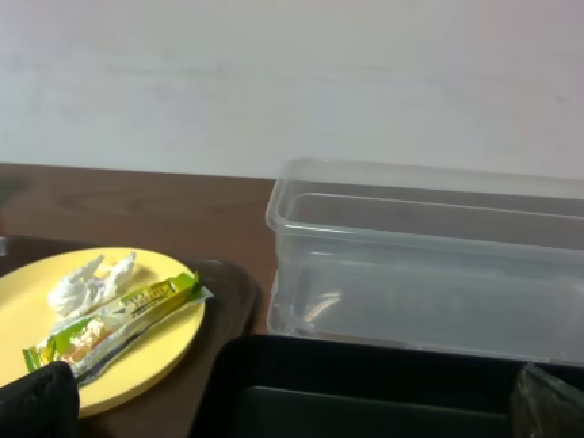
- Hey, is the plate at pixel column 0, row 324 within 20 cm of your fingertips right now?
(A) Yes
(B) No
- B
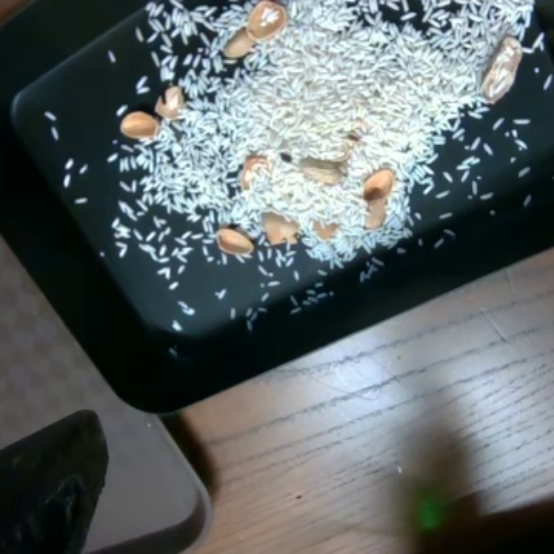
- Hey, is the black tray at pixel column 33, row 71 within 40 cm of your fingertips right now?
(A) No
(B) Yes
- B
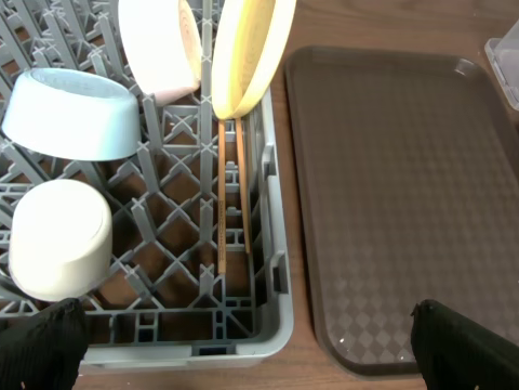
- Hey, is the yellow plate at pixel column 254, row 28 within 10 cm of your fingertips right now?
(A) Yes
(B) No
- B
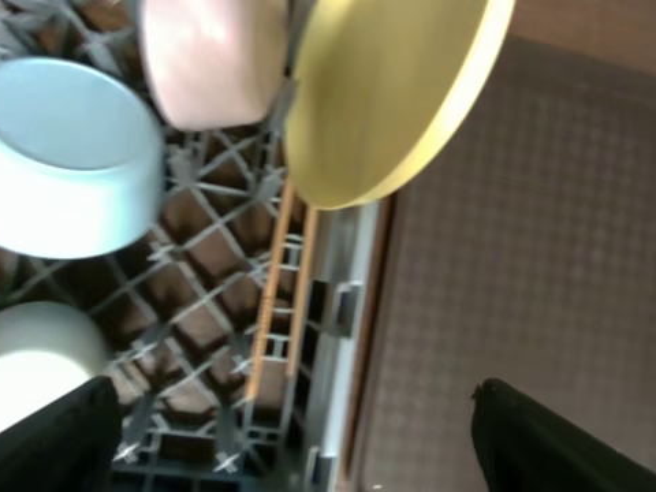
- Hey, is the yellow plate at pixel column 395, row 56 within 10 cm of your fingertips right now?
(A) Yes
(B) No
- B
